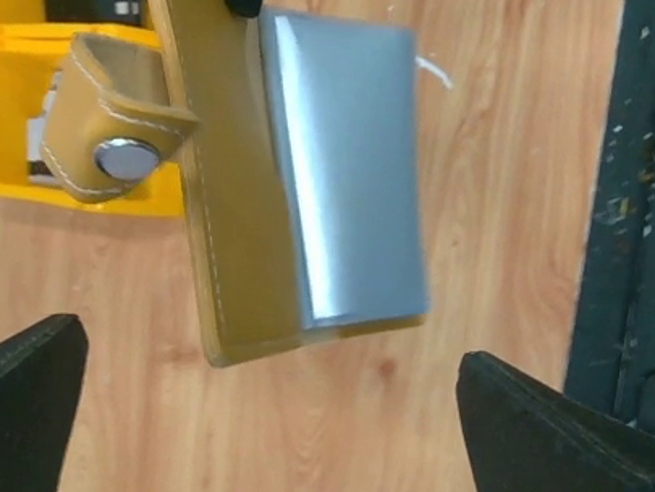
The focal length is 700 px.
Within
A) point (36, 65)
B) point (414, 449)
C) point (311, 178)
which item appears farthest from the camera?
point (36, 65)

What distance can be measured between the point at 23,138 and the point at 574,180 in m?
0.435

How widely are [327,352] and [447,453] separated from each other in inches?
4.30

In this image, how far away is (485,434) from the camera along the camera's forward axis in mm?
137

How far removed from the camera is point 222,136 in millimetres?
161

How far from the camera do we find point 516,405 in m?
0.122

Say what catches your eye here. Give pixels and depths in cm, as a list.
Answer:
- card holder (227,182): 16.2 cm

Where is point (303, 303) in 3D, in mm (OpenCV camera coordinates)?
(-7, 15, 187)

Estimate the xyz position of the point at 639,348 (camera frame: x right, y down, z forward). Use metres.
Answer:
(0.192, 0.064, 0.450)

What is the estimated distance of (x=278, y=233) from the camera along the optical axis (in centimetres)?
17.9

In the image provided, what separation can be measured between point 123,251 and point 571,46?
1.203ft

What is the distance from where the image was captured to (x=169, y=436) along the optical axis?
0.563 metres

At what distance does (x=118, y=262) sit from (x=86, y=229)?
44 millimetres

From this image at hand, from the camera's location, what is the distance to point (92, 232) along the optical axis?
0.582 metres

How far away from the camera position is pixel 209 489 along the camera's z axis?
55.1cm

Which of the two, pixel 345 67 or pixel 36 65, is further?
pixel 36 65

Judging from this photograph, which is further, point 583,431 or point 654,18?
point 654,18

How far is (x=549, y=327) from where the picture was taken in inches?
18.32
